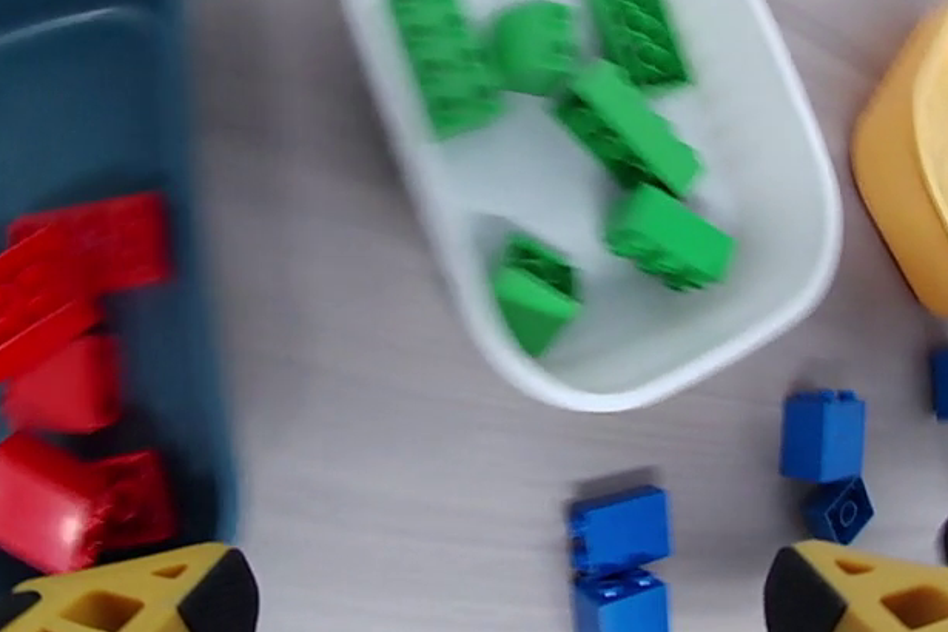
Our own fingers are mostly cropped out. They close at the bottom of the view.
In the left-right direction, the white container near (763, 292) is displaced from the claw by 11.1 cm right.
Distance from the claw tips to the dark teal container near (25, 33) is estimated at 28.9 cm.
The distance between the camera and the white container near (763, 292) comes out to 25.0 cm.
